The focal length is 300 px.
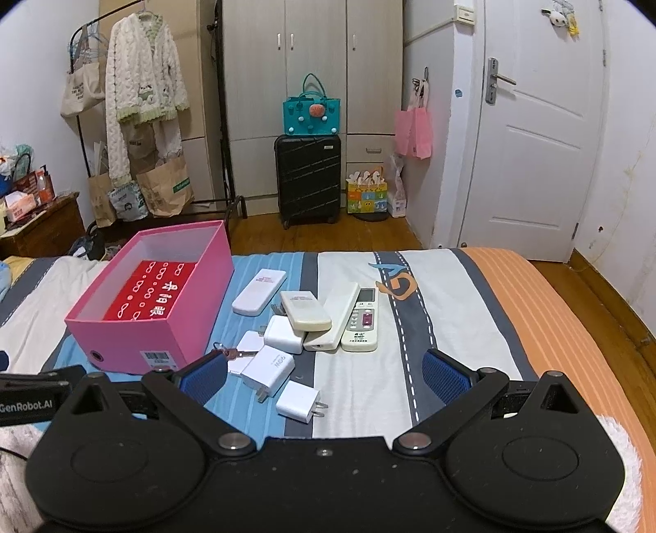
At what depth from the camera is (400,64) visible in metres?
1.471

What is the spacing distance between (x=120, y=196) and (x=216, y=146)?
0.703 meters

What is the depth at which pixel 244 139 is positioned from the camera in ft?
5.270

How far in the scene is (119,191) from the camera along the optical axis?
4.630 feet

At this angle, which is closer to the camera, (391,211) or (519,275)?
(519,275)

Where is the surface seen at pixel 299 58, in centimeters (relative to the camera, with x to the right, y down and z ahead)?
(-13.8, -129.1, 138.1)

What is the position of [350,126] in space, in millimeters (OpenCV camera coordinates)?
(160, -968, 1675)

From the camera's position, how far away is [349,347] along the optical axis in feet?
1.366

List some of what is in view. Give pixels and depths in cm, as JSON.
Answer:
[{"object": "open pink box", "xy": [135, 336], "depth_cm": 33.4}, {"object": "flat white remote", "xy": [259, 292], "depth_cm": 53.2}, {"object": "small plug", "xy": [299, 402], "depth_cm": 33.5}, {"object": "black suitcase", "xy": [308, 180], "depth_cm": 162.5}]

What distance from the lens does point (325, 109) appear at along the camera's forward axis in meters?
1.426

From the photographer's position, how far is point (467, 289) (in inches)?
20.82

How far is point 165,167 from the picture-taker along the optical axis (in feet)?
4.709

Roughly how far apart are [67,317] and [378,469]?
490 mm

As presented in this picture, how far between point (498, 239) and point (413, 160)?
65.7cm

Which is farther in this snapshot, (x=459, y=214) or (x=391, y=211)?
(x=391, y=211)

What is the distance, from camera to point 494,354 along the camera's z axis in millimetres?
395

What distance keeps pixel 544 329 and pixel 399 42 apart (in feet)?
5.988
